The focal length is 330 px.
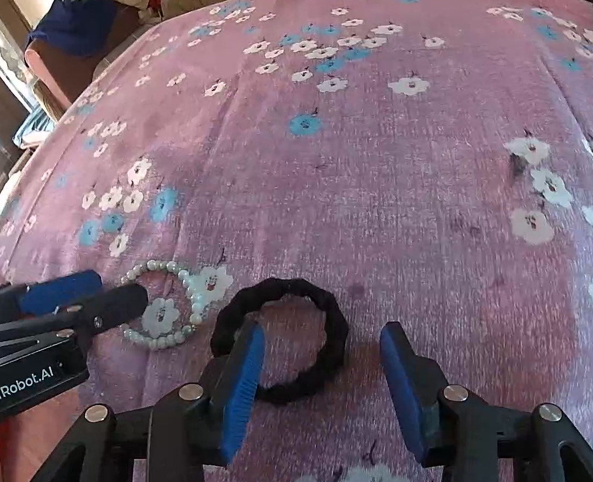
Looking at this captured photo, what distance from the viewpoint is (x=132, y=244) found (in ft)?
0.64

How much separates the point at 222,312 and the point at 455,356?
99 millimetres

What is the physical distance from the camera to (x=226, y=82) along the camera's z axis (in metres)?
0.27

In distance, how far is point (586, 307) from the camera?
3.80 inches

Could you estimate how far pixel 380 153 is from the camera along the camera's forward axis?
0.565ft

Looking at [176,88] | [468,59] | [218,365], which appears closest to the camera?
[218,365]

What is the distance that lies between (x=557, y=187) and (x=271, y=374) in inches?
6.53

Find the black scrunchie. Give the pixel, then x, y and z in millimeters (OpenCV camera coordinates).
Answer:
(281, 338), at (-7, 42, 137)

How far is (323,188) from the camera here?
171mm

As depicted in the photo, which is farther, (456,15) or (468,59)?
(456,15)

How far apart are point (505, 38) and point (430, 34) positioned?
0.07 metres

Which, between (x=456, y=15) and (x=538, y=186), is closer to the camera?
(x=538, y=186)

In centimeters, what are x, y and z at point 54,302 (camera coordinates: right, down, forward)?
(-14.4, 3.5, 15.4)

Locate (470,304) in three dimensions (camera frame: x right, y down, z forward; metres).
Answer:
(0.070, 0.026, 0.119)

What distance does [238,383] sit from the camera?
0.276 ft

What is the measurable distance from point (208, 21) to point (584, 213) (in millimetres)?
513

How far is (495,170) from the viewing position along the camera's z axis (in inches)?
5.69

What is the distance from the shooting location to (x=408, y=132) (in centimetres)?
17.5

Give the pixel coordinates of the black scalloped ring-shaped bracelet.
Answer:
(321, 292)
